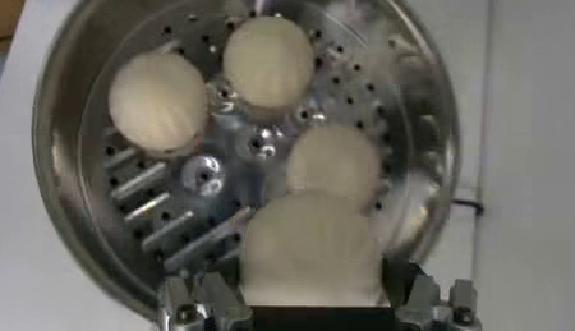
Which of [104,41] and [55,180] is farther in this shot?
[104,41]

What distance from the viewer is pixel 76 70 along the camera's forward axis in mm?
314

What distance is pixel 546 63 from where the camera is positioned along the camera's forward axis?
59.1 cm

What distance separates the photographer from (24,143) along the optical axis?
1.524 feet

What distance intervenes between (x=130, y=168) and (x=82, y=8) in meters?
0.124

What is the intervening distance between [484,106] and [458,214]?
15.4cm

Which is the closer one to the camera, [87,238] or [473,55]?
[87,238]

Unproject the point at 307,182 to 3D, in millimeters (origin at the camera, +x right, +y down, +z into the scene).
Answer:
(15, 13, 328)

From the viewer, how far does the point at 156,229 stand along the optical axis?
0.337m

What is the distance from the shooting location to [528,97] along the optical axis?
22.66 inches

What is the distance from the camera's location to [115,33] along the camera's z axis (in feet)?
1.127

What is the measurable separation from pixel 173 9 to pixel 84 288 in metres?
0.302

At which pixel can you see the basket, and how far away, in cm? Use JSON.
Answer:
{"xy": [82, 72], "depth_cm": 32.3}

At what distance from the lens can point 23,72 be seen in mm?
479

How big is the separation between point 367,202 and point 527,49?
42.5cm

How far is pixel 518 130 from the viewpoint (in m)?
0.563

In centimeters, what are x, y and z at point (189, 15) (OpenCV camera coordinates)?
(-8.8, -13.4, 37.6)

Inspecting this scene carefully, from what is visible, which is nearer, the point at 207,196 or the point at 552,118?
the point at 207,196
